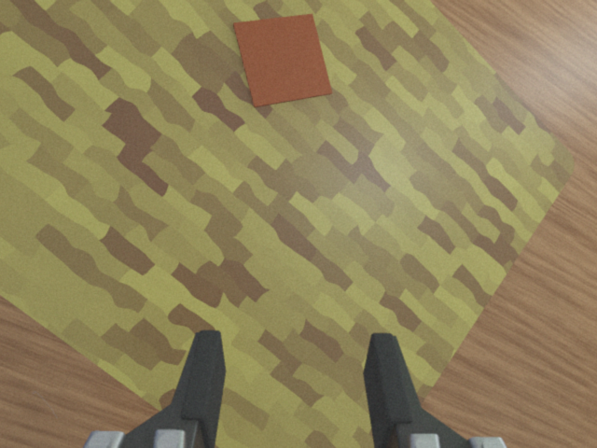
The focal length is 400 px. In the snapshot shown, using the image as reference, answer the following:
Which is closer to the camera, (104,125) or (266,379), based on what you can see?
(104,125)

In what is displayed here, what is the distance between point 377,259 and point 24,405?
0.272 meters

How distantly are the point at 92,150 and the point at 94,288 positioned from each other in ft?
0.317

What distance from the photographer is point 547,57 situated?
1.310 ft

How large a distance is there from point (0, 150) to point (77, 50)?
0.087 metres

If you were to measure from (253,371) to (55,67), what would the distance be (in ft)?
0.850

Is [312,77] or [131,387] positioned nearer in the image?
[131,387]

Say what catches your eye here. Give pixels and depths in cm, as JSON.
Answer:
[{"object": "tile", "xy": [282, 59], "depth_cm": 32.1}]

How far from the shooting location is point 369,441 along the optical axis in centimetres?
32.8

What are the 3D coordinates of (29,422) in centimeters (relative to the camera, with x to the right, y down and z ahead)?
(-17.8, 13.1, 26.3)

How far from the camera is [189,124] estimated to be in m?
0.301

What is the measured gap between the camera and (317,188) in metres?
0.327

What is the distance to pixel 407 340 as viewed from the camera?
1.122 feet

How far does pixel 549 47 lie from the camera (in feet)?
1.316

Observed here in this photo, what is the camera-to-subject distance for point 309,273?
0.321 meters

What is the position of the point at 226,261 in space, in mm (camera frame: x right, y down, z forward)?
(-55, 28, 304)

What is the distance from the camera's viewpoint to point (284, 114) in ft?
1.057
